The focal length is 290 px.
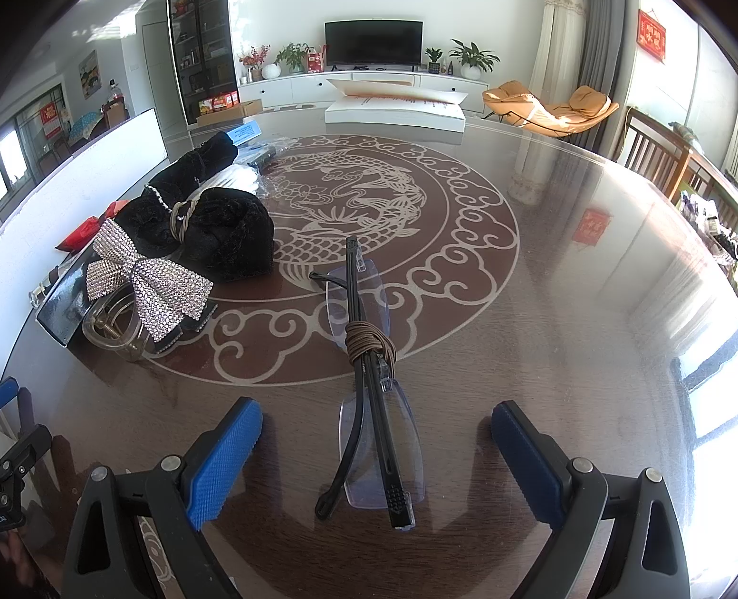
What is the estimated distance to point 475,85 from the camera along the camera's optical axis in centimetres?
196.4

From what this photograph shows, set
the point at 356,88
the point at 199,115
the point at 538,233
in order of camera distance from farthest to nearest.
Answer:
the point at 199,115
the point at 356,88
the point at 538,233

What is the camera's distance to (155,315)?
0.113 metres

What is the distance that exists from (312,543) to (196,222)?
0.554 ft

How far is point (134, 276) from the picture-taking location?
4.17 inches

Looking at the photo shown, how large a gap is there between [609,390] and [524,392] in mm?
58

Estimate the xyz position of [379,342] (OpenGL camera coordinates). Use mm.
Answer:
(4, -16, -108)

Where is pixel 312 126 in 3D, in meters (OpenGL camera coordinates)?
(-0.083, 0.255, -0.373)

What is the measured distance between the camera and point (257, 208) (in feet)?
0.511

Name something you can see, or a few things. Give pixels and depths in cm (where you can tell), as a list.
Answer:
- glass tabletop [560,303]
- brown cord [370,346]
- big flat white box [394,108]: 35.8 cm
- rhinestone bow [147,279]: 11.0 cm

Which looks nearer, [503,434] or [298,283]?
[503,434]

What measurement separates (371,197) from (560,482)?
22.0 centimetres

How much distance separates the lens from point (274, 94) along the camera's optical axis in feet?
7.451

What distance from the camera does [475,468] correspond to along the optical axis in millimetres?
98

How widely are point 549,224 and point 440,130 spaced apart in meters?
0.238

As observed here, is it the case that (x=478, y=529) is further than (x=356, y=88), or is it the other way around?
(x=356, y=88)

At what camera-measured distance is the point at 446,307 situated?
152mm

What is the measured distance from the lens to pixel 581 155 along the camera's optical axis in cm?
38.1
